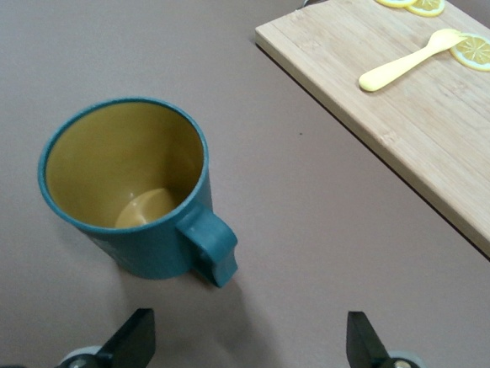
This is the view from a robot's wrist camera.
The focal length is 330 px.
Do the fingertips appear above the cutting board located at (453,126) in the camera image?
No

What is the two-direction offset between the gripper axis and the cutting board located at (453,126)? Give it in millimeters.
Right: 181 mm, then up: 124 mm

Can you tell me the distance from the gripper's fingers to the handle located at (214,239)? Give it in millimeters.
Approximately 49 mm

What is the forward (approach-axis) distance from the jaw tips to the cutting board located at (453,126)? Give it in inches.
Approximately 6.0 in

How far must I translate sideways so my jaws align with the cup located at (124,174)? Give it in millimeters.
Left: 93 mm

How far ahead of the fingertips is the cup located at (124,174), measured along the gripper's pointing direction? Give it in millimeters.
Approximately 69 mm

